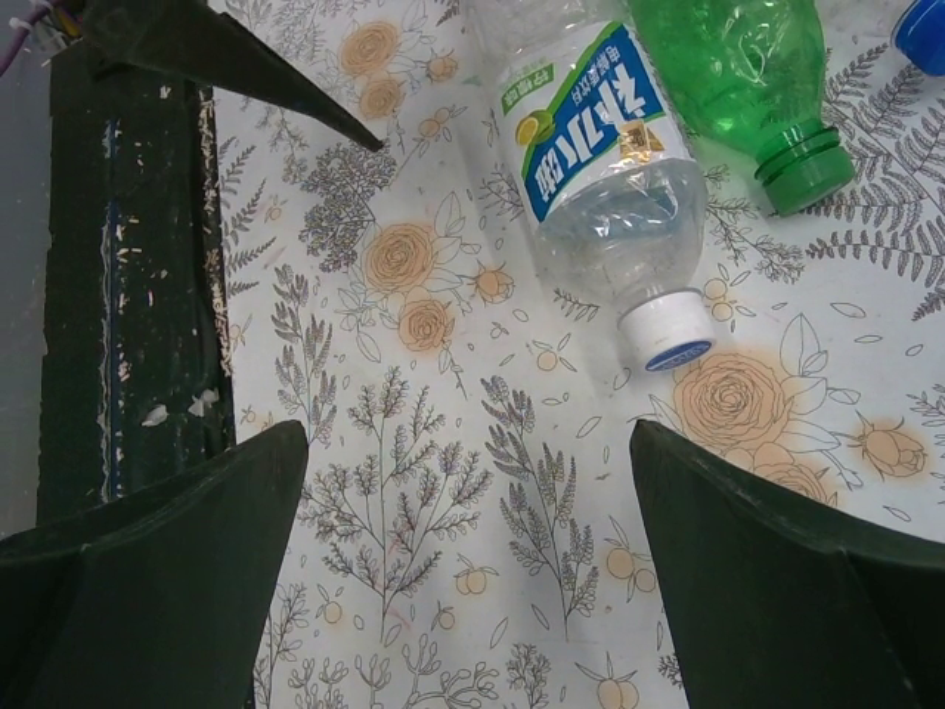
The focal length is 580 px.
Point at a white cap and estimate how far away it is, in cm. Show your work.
Pixel: (671, 333)
Opposite edges: (631, 346), (708, 316)
Apparent span = √((708 - 631)² + (346 - 316)²) = 83 px
True span ≈ 2.8 cm
Distance = focal length × true span / apparent span = 580 × 2.8 / 83 = 19.6 cm
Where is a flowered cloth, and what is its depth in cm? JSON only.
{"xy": [467, 567], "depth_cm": 24.5}
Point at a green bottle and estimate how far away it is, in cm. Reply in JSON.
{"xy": [740, 62], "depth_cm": 24.0}
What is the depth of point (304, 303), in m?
0.311
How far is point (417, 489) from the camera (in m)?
0.262
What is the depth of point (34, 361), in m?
0.369
